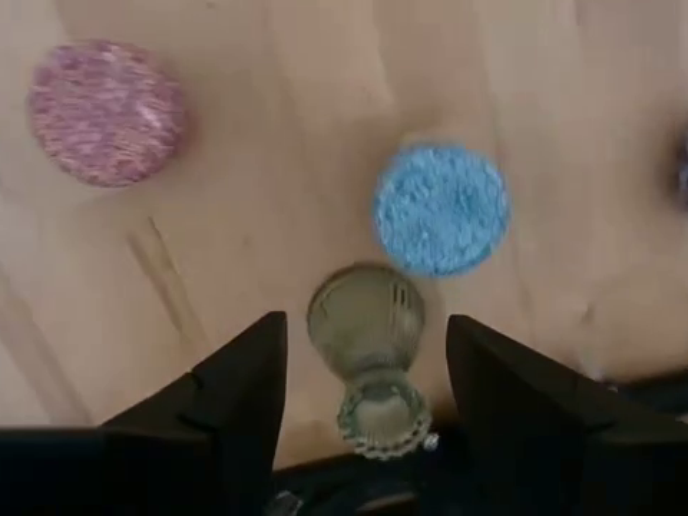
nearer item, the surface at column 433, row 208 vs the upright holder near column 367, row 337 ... The surface at column 433, row 208
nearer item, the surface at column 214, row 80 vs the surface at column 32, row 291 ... The surface at column 214, row 80
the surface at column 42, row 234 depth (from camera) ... 24.7 cm
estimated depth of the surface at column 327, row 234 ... 25.3 cm
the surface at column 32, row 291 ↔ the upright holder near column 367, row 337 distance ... 19.2 cm
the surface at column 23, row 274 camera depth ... 25.4 cm
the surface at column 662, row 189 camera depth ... 25.2 cm
